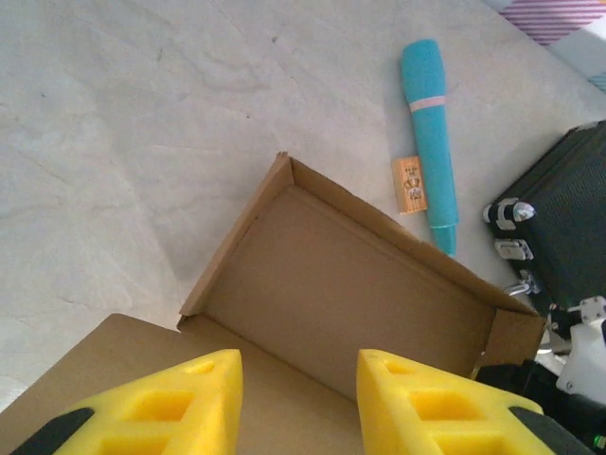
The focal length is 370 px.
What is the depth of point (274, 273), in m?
0.359
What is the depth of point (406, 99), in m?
0.425
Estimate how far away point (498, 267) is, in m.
0.469
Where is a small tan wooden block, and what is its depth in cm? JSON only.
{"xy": [409, 185], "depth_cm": 41.1}
